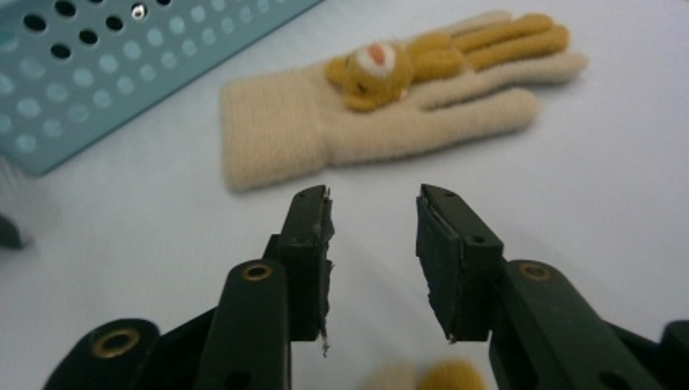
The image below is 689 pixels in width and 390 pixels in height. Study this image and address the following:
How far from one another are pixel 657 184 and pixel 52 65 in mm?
296

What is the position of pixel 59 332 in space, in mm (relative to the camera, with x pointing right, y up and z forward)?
(-124, -60, 153)

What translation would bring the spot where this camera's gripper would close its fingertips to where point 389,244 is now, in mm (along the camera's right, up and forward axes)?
(11, -15, 43)

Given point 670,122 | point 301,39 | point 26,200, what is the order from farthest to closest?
point 301,39 → point 26,200 → point 670,122

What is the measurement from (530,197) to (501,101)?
5.1 centimetres

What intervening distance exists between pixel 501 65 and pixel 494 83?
1.3 centimetres

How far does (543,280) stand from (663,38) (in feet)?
0.75

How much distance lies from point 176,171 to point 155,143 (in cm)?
3.0

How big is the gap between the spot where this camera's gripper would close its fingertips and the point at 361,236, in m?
0.05

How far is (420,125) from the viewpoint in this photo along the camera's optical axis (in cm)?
17.3

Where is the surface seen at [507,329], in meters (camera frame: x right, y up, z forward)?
(0.032, -0.026, 0.068)

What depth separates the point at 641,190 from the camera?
0.504 ft

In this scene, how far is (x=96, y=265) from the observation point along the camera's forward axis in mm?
169

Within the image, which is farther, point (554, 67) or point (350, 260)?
point (554, 67)

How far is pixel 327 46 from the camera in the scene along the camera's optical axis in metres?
0.24

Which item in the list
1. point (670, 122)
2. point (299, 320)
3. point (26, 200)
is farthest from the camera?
point (26, 200)

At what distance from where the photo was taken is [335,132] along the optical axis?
17.4cm

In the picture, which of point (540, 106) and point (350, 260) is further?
point (540, 106)

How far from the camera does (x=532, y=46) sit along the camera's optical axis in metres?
0.19

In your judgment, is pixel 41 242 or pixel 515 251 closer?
pixel 515 251

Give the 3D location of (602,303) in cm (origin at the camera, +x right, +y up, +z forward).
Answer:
(9.6, -4.1, 13.1)

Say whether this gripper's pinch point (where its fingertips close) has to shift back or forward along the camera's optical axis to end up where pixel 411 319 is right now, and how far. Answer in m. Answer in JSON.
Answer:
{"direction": "forward", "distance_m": 0.024}

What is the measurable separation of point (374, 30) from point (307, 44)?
47 mm

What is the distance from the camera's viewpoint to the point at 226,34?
0.774ft

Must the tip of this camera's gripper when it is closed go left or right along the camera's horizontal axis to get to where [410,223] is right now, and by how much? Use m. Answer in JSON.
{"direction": "right", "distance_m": 0.021}

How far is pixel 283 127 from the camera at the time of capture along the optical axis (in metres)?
0.18

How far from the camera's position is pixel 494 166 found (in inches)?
6.71
